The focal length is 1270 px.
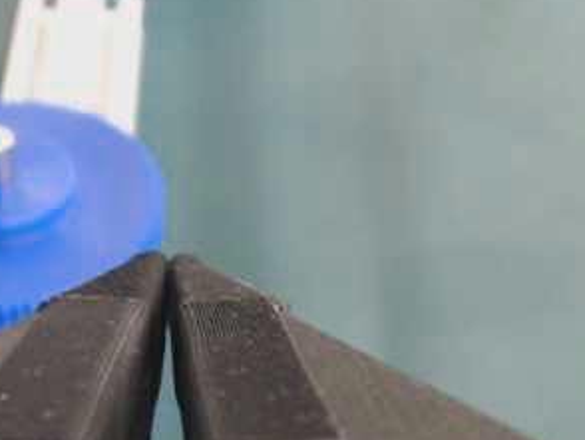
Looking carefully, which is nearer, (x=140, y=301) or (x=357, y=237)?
(x=140, y=301)

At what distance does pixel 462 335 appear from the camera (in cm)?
50.4

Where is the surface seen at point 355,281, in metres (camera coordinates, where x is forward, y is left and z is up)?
(0.519, -0.025, -0.025)

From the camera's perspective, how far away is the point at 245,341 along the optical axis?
0.12 metres

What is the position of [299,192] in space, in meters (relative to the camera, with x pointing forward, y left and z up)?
(0.559, -0.003, 0.012)

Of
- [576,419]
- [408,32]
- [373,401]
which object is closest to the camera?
[373,401]

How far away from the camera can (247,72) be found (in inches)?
24.55

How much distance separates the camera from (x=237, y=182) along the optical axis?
561 millimetres

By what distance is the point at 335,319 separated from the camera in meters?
0.50

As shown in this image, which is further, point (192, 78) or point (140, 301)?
point (192, 78)

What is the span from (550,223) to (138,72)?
20.7 centimetres

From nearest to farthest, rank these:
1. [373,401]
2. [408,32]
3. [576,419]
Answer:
[373,401] → [576,419] → [408,32]

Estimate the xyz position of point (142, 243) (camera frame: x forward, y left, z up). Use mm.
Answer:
(449, 53, -9)

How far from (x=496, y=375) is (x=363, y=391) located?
1.282 ft

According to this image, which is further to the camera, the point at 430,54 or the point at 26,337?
the point at 430,54

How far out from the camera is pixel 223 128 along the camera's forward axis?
0.59 metres

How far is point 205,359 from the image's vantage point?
0.394ft

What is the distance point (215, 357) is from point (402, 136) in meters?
0.48

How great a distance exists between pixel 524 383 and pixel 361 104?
0.581ft

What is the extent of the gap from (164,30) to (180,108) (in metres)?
0.07

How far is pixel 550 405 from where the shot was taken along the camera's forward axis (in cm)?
48.3

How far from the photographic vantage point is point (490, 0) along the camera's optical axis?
2.246ft

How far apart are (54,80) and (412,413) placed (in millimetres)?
507
